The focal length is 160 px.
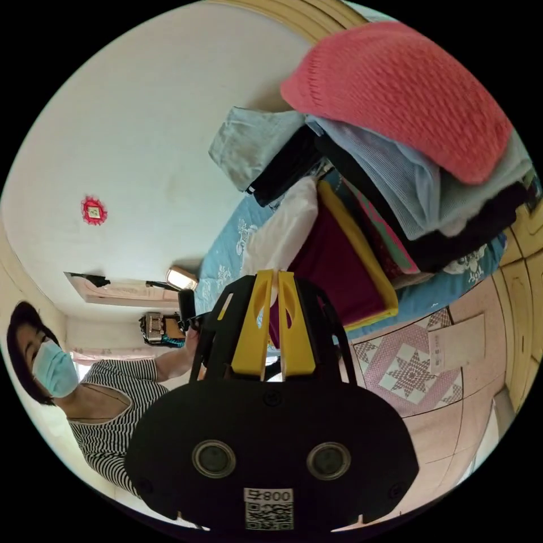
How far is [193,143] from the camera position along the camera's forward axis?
0.665 m

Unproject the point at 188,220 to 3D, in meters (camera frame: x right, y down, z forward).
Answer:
(-0.732, -0.470, 1.195)

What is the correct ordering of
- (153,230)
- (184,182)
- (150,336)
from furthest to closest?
(150,336) > (153,230) > (184,182)

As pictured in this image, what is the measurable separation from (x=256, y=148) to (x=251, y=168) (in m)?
0.085

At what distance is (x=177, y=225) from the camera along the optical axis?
3.955ft

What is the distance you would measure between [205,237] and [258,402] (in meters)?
1.602

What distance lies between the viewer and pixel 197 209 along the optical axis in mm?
1127

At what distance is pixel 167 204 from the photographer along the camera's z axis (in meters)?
0.985

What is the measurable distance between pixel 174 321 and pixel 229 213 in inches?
127.61

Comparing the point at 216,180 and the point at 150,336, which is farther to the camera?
the point at 150,336

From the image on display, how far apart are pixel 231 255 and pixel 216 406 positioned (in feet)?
3.805

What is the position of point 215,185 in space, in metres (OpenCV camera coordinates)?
(-0.417, -0.644, 0.984)

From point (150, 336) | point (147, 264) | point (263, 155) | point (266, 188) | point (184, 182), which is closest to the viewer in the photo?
point (263, 155)

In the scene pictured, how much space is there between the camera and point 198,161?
78.5 cm

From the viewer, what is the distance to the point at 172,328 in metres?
3.107

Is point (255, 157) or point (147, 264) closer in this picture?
point (255, 157)

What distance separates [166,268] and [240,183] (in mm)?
1704

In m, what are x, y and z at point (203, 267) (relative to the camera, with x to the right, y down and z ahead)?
(-0.762, -0.086, 1.635)

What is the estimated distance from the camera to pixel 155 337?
265.7 cm

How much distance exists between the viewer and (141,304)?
249.5 cm

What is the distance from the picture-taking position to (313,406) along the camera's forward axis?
0.041 metres

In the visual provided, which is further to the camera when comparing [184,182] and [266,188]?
[184,182]

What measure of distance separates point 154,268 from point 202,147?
1581 millimetres
